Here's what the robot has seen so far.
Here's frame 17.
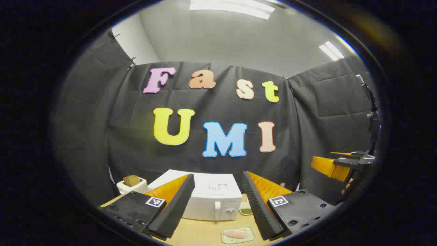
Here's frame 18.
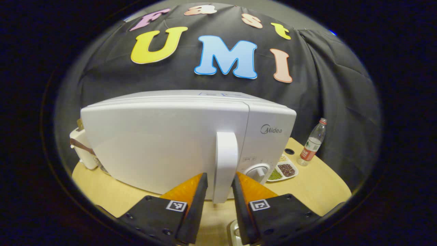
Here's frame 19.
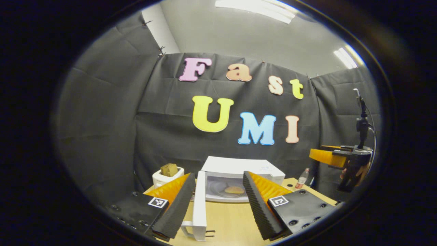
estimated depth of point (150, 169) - 75.9 centimetres.
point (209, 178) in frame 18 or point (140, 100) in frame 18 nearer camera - Point (140, 100) in frame 18.
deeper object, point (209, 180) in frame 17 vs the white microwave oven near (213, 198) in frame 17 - Point (209, 180) in frame 17.
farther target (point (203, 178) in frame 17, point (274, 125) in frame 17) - Point (274, 125) in frame 17.
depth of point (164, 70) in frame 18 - 44.8 centimetres.
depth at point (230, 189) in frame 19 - 56.7 centimetres.
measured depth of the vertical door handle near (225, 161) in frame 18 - 9.8 centimetres.
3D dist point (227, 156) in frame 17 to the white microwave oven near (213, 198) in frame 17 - 48.9 centimetres.
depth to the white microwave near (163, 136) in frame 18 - 11.7 centimetres.
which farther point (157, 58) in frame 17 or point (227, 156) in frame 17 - Point (157, 58) in frame 17.
